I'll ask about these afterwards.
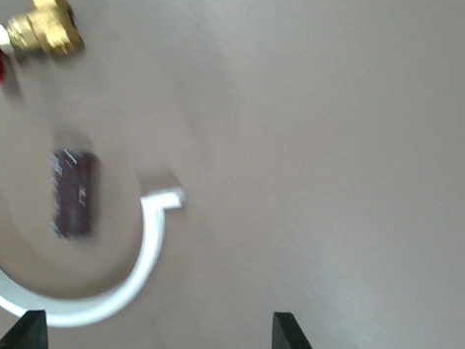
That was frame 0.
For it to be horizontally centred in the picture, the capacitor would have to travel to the right.
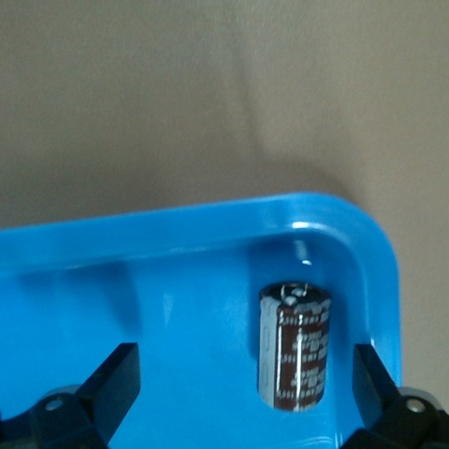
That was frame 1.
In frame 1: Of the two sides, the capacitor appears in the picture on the right.
